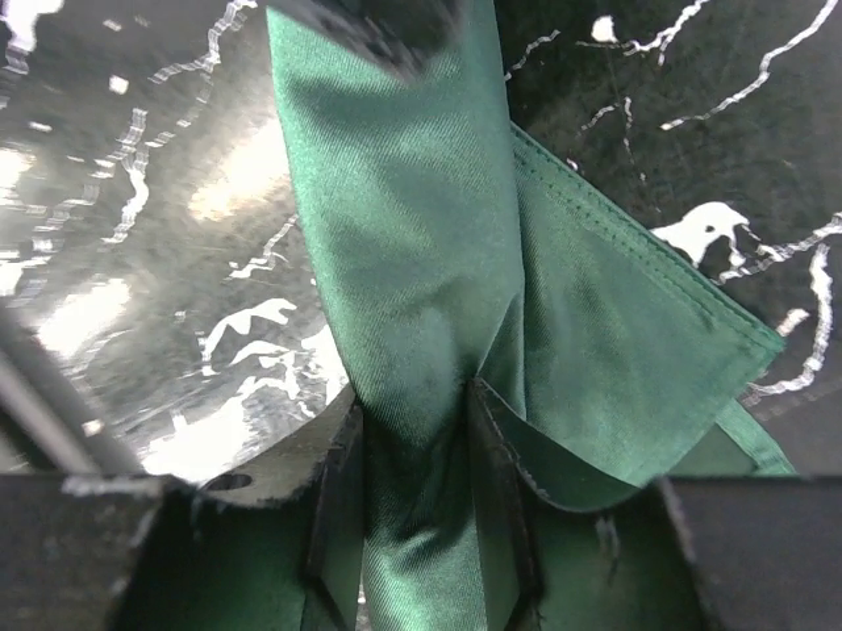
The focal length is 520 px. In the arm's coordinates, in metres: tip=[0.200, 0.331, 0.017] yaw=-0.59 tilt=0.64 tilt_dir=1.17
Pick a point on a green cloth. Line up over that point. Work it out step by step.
Green cloth: pixel (469, 257)
Going straight down, the gripper lands at: (420, 388)
Gap right in the picture: about 0.014 m
Gap up in the picture: about 0.040 m
Picture right, in the arm's axes = (cos(yaw), sin(yaw)) = (cos(-0.59), sin(-0.59)) = (0.831, -0.556)
Picture up, in the arm's axes = (-sin(yaw), cos(yaw)) = (0.556, 0.831)
Move = gap right * picture right + gap up * picture up = 0.014 * (0.831, -0.556) + 0.040 * (0.556, 0.831) = (0.034, 0.025) m
New position = tip + move = (0.200, 0.331) + (0.034, 0.025) = (0.234, 0.356) m
Length of the move = sqrt(0.034^2 + 0.025^2) = 0.042 m
Lined up to begin with (within 0.02 m)? 0.042 >= 0.02, so no
